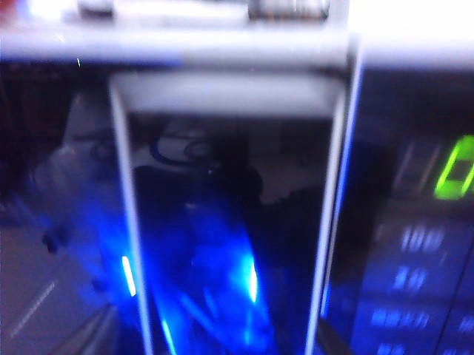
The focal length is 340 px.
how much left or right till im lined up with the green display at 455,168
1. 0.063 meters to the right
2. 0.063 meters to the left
1
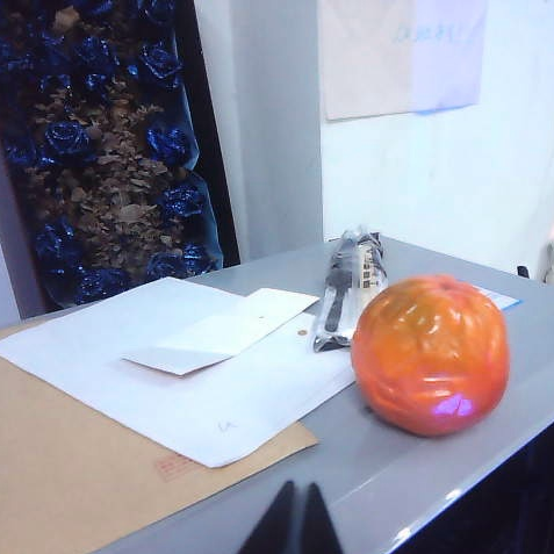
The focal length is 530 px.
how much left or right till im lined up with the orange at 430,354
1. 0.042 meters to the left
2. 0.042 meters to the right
2
